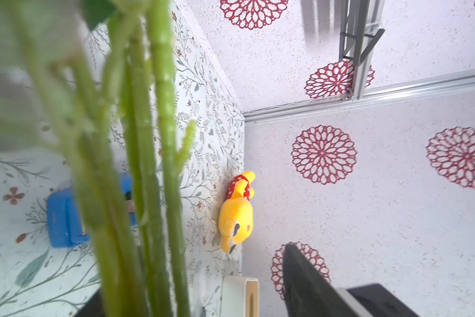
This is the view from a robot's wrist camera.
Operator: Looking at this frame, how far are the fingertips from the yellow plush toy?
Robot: 42.3 centimeters
